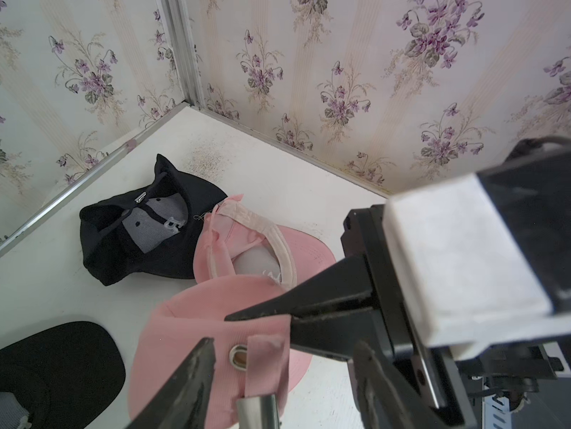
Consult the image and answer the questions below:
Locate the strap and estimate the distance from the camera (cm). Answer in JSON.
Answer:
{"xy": [268, 364], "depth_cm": 11.2}

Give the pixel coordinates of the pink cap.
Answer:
(200, 334)

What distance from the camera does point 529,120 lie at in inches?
16.24

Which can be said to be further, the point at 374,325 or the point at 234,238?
the point at 234,238

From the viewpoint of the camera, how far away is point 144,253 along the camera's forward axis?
428mm

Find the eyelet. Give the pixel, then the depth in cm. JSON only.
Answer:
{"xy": [239, 355], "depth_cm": 11.4}

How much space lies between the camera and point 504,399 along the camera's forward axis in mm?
378

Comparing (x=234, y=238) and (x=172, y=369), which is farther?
(x=234, y=238)

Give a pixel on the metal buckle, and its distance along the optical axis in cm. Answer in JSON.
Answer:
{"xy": [258, 410], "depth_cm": 10.6}

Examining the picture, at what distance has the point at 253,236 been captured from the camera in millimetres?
459

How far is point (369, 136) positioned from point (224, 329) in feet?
1.802

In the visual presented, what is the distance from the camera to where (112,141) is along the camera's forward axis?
57.2 centimetres

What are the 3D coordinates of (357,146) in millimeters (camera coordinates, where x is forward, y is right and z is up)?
(600, 179, 161)

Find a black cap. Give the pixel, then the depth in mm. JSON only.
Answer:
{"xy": [115, 241], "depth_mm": 419}

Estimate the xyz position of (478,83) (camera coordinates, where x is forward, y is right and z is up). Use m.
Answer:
(0.410, 0.333, 0.212)

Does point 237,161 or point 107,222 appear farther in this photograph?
point 237,161

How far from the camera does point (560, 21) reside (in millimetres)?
324

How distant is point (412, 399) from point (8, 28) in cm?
60.9

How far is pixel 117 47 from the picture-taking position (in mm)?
493

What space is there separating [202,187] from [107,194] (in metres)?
0.218

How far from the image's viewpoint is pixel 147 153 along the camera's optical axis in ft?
1.847

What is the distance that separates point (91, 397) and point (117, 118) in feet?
1.696
